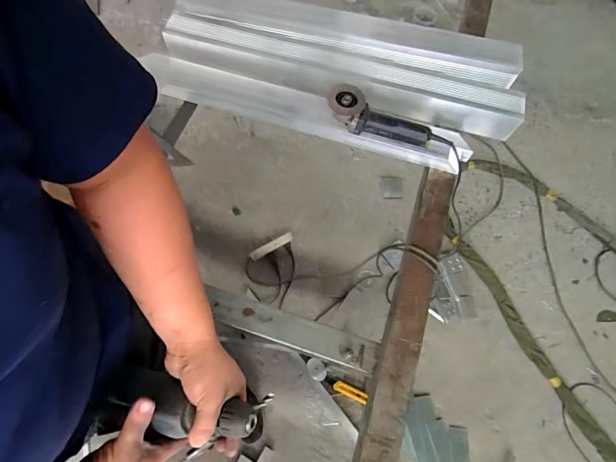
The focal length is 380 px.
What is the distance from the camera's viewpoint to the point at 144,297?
1.294 feet

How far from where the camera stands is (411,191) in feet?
5.04

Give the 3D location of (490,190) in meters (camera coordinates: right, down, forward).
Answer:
(0.775, -0.171, 1.599)

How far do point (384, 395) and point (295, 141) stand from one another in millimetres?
1045

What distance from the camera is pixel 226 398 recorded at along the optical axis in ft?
1.38

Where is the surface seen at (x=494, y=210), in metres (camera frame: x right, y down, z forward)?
(0.774, -0.085, 1.563)

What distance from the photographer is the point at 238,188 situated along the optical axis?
1493 millimetres

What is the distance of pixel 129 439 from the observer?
394 millimetres

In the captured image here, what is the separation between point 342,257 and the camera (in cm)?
140.6

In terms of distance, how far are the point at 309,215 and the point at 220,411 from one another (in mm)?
1087

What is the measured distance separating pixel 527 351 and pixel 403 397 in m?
0.73

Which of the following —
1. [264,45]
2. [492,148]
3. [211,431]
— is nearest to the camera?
[211,431]

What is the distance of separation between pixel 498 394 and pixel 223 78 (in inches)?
53.04

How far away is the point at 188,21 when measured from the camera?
109.4 centimetres

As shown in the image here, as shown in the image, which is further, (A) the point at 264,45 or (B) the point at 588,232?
(B) the point at 588,232

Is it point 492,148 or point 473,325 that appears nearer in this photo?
point 473,325

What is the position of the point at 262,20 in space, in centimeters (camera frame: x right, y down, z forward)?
(-13.1, -60.3, 108.1)

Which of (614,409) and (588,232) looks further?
(588,232)

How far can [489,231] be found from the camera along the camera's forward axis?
151.8 cm

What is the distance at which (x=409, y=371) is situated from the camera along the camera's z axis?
86.4cm

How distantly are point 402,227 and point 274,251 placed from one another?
0.50 metres

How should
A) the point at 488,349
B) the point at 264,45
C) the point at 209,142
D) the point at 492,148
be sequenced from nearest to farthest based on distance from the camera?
the point at 264,45, the point at 488,349, the point at 209,142, the point at 492,148

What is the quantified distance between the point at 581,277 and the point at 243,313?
1.35 m
